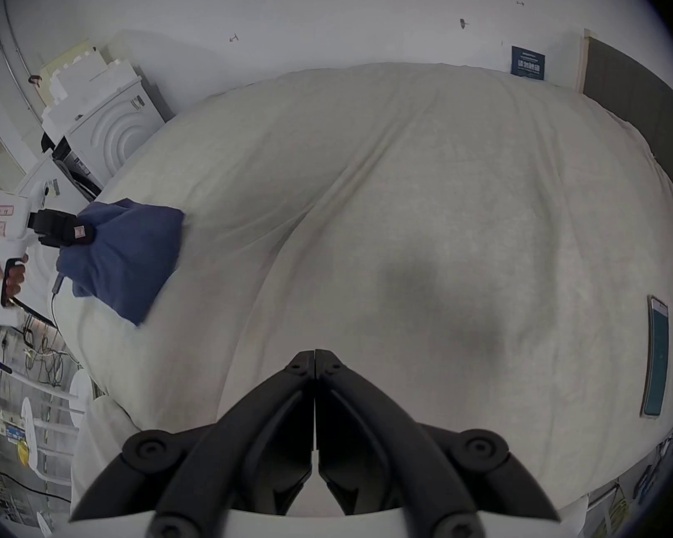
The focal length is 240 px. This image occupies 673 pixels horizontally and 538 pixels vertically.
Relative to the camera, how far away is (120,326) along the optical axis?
9.60 inches

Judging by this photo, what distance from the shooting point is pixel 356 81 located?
0.522 m

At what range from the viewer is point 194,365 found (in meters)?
0.201

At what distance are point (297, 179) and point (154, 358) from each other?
299 mm

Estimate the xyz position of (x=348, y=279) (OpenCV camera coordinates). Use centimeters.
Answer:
(1.2, 1.0, 22.1)

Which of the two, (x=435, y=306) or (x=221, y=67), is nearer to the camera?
(x=435, y=306)

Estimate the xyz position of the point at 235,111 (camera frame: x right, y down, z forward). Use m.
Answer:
(-0.300, -0.481, 0.565)

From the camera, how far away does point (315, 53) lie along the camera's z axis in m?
0.709

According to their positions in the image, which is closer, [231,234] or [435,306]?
[435,306]

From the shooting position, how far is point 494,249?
0.681 ft

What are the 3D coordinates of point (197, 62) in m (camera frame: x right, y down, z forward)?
(-0.679, -1.047, 0.728)

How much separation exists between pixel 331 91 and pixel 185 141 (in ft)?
1.462

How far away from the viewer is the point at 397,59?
68.2 cm

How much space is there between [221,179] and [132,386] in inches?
13.80

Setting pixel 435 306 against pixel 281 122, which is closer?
pixel 435 306

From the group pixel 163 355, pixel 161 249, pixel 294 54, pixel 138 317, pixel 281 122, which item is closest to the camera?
pixel 163 355

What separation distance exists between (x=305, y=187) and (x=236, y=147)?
0.814 feet

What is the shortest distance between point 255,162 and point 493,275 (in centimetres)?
37.7

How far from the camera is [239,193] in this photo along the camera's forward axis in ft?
1.047

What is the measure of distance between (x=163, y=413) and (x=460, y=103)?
27.49 inches

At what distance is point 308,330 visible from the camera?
0.664 feet

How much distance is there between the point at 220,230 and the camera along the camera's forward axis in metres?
0.286

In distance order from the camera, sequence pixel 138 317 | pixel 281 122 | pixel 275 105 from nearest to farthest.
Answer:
pixel 138 317 → pixel 281 122 → pixel 275 105
